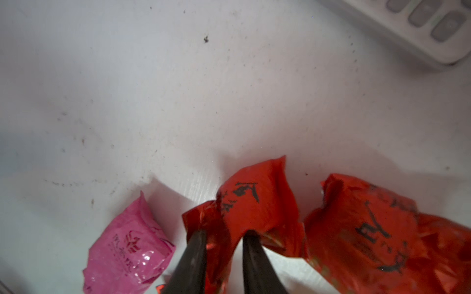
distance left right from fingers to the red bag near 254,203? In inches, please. It comes to 0.5 in right.
